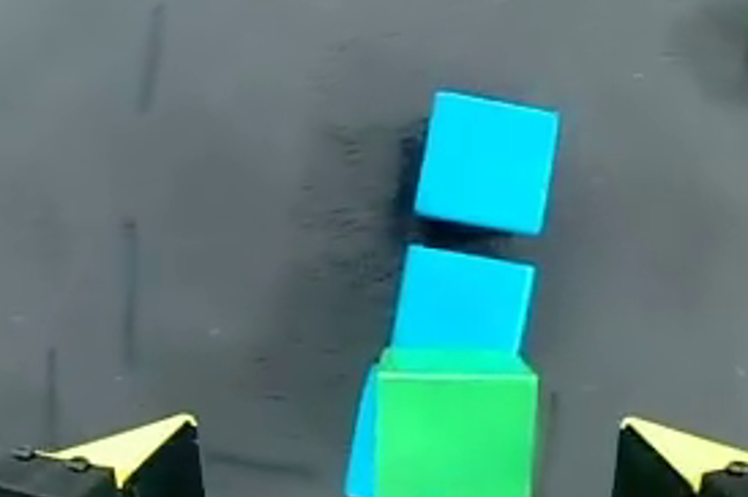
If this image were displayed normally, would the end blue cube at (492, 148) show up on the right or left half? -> right
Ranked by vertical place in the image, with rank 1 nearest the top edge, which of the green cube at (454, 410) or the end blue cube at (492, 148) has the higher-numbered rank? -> the green cube
